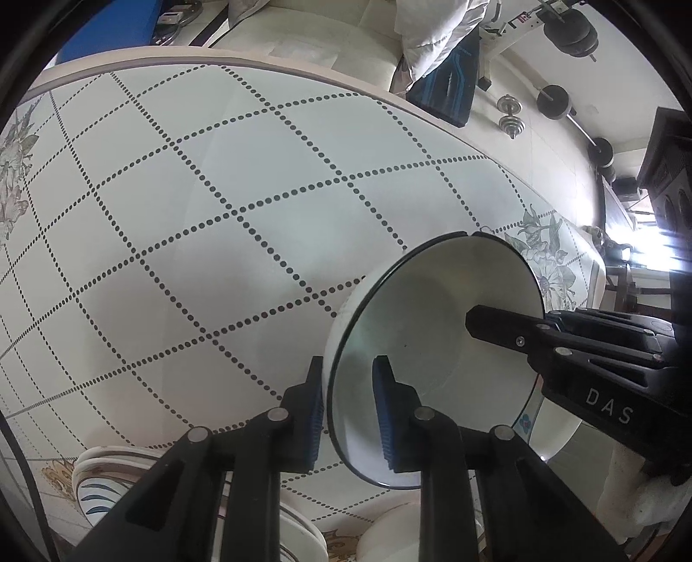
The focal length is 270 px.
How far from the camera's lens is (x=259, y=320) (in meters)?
0.14

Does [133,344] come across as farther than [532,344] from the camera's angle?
Yes

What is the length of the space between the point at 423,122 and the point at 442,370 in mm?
168

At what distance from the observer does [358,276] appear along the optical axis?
0.15 metres

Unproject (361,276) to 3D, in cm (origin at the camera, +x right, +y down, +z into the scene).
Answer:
(0.8, -1.0, 15.2)

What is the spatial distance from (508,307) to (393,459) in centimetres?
10.5

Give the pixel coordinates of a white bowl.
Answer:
(389, 536)

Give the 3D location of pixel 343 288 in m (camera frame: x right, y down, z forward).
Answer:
(-0.003, -0.003, 0.150)

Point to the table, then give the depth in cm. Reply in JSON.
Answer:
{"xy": [195, 216], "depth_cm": 12.5}

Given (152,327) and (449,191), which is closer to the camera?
(152,327)

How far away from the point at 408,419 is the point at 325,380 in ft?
0.12

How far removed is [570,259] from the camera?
212mm

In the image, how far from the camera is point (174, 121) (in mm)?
112

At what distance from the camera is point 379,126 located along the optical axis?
14.5cm

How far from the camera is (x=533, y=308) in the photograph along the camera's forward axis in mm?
117

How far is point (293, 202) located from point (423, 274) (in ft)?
0.27

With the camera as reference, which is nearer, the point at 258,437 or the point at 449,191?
the point at 258,437

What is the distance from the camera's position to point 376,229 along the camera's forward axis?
152 mm

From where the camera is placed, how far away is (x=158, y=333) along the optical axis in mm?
124
